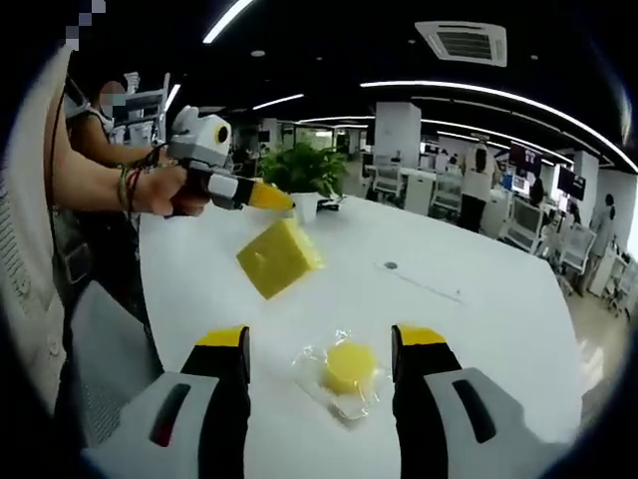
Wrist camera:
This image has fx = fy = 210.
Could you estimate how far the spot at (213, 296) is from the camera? Around 43.2 centimetres.
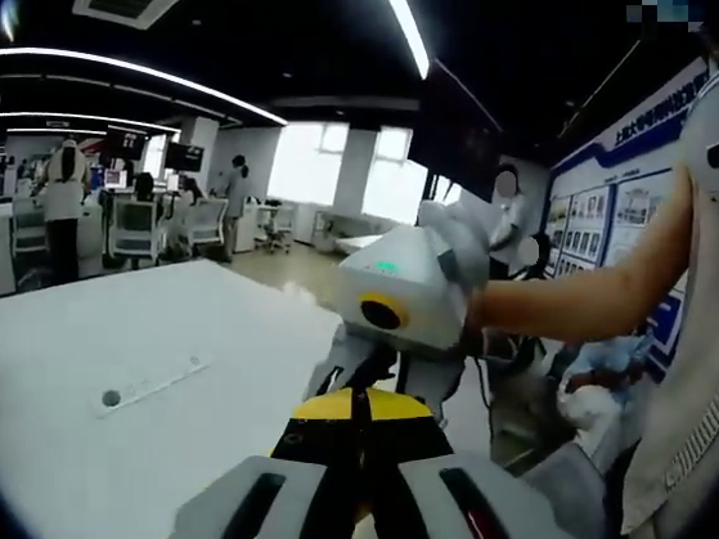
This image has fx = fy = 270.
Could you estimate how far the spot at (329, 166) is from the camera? Around 509.4 centimetres.
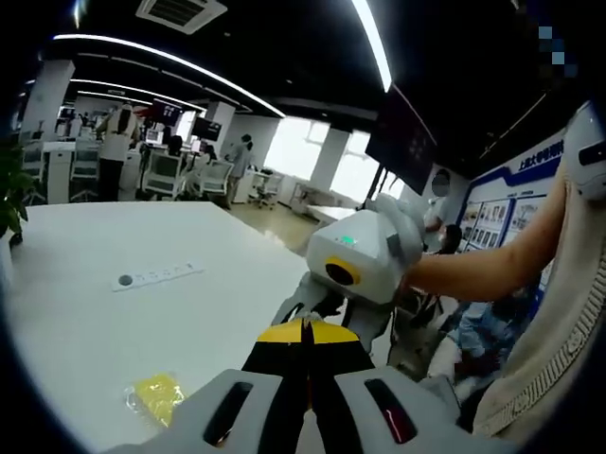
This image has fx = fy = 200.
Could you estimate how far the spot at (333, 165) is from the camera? Around 494.6 centimetres.
